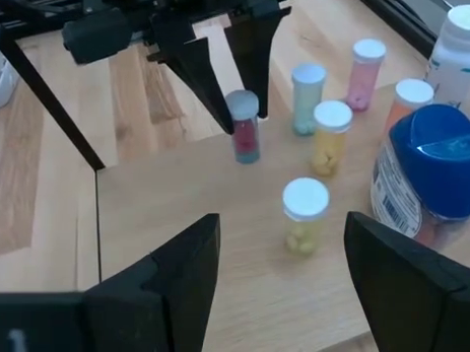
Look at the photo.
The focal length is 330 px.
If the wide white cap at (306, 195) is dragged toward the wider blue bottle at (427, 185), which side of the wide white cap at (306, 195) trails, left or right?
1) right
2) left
2
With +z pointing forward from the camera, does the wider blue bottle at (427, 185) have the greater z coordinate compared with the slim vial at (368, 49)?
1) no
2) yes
1
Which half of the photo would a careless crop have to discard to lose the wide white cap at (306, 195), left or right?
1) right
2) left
1
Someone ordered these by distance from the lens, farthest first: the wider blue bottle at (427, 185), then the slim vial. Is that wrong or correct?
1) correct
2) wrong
2
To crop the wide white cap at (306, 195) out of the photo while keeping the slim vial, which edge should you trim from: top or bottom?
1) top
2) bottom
2
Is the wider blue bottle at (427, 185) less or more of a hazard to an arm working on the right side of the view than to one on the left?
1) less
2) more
2
